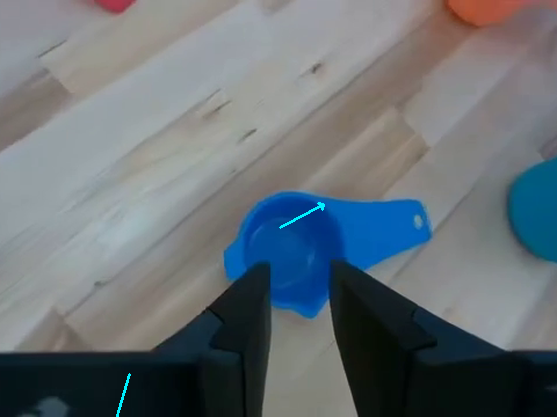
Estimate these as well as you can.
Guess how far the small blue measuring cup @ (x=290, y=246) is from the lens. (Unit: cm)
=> 23.8 cm
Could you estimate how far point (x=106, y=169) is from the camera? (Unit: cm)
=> 22.6 cm
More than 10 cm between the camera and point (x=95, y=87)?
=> yes
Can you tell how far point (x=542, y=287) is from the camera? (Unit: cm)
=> 29.3 cm
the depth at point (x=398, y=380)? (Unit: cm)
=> 6.4 cm
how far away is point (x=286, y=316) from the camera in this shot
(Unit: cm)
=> 23.5 cm
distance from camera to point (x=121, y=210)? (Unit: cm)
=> 22.2 cm
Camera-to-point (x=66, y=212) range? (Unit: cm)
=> 21.4 cm
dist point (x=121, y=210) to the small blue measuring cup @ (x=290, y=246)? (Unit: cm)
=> 10.6 cm
